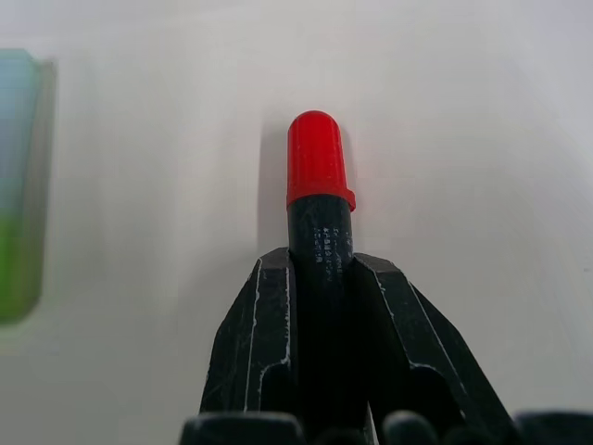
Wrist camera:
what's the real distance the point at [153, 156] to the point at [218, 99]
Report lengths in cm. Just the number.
3.5
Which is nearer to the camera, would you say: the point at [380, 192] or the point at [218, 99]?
point at [380, 192]
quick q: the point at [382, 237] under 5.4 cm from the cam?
No.
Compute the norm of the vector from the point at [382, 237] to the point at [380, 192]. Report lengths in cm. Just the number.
1.7
